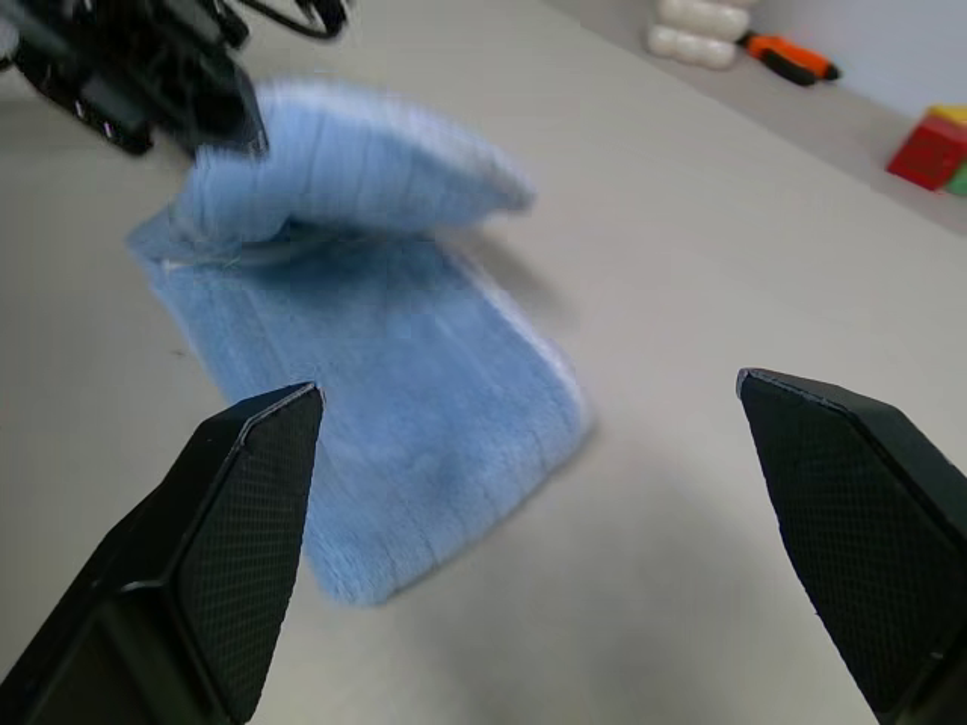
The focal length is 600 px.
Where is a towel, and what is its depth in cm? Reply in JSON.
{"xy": [296, 265], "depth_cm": 25.1}
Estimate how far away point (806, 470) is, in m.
0.082
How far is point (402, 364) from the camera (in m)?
0.229
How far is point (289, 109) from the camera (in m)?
0.167
